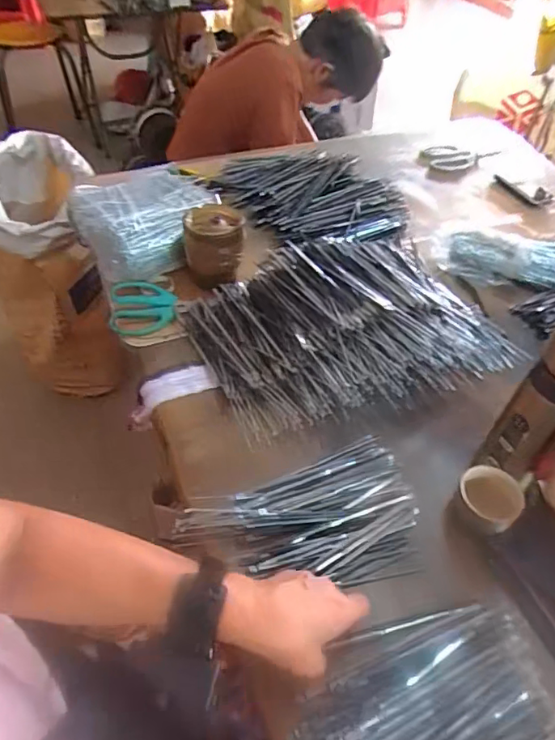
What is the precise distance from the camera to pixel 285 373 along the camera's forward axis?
635 mm

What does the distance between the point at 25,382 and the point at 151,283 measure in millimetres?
874

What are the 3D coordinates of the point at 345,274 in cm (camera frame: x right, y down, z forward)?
(8.7, -12.2, 67.2)

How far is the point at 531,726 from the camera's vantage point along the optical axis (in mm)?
418

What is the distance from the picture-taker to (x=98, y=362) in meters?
1.291

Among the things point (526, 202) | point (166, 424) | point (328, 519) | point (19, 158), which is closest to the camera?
point (328, 519)

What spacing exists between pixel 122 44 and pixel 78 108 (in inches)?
16.35

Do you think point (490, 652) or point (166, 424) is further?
point (166, 424)

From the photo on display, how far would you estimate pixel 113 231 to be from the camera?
729 mm

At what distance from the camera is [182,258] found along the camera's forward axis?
0.776m

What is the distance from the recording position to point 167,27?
1.782 metres

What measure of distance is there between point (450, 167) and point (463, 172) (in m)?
0.031

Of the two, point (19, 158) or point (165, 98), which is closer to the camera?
point (19, 158)

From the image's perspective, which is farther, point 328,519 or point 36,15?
point 36,15

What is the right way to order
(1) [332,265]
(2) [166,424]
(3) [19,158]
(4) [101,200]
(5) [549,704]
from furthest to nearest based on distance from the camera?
(3) [19,158] → (4) [101,200] → (1) [332,265] → (2) [166,424] → (5) [549,704]

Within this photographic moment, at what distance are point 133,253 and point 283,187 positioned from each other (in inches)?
12.34

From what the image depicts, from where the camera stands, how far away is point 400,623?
0.489m

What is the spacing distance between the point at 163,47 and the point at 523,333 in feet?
5.877

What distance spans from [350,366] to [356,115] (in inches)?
75.81

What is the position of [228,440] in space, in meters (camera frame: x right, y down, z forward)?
(-0.056, 0.082, 0.605)

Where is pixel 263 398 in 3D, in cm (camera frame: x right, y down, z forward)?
(-1.7, 3.4, 62.8)

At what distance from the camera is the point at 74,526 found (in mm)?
401

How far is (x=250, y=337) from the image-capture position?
670 mm
